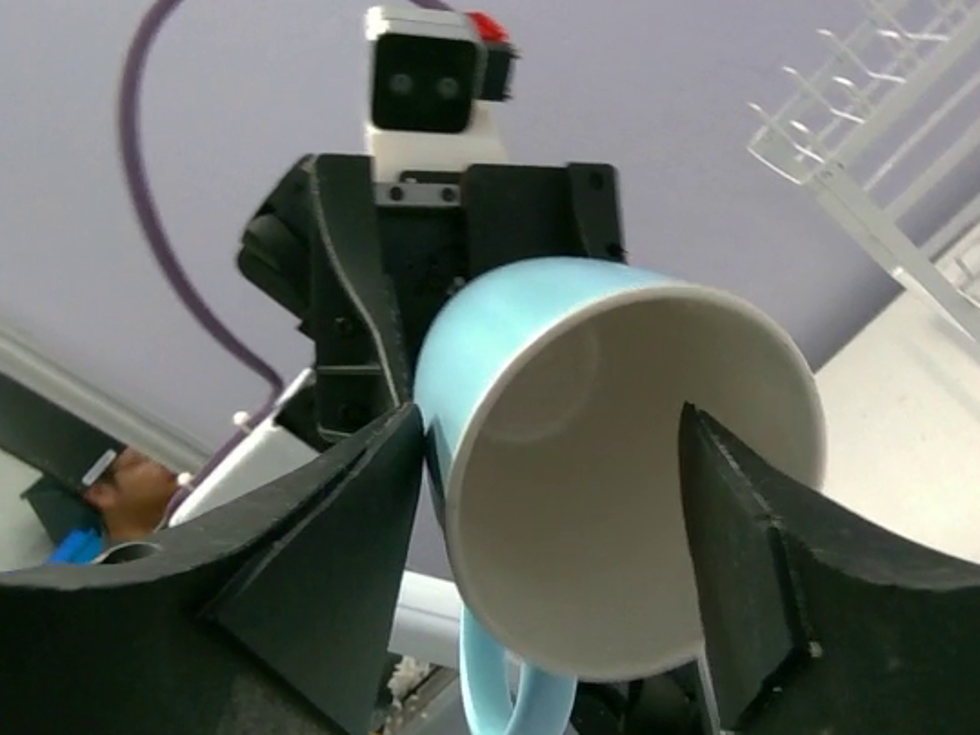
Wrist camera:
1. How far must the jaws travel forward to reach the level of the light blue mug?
Along the tool axis, the light blue mug sits beyond the tool tip by 4.0 centimetres.
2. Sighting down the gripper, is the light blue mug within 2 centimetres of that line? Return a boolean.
False
